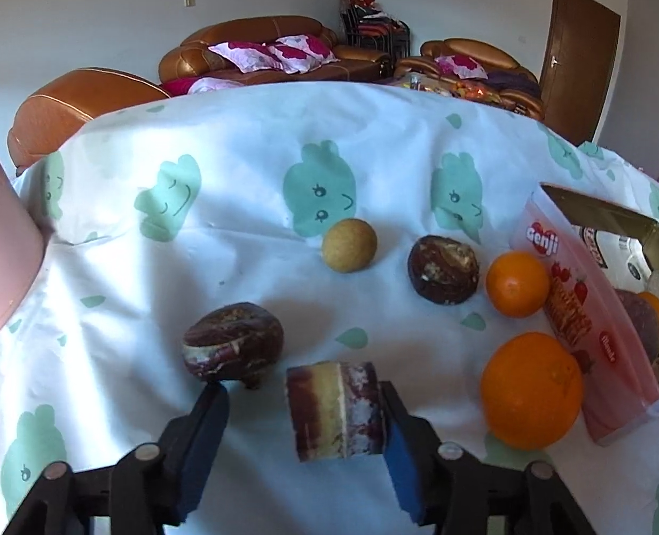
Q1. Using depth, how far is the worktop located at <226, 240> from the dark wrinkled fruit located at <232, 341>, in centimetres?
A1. 9 cm or so.

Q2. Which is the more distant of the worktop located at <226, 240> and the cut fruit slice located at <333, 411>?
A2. The worktop is deeper.

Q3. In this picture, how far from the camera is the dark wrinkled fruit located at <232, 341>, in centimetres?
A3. About 10 cm from the camera.

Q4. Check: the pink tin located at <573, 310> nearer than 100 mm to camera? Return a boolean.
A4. False

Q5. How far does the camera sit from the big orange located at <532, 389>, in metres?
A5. It's 0.09 m away.

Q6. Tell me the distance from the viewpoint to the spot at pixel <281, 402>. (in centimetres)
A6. 12 cm from the camera.

